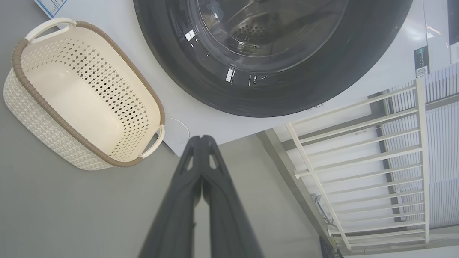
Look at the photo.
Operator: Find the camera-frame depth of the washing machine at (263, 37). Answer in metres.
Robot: 0.442
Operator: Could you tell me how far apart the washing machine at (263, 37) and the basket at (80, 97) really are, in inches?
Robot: 17.6
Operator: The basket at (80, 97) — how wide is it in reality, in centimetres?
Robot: 27.5
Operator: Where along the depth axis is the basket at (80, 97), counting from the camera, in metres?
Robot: 0.503
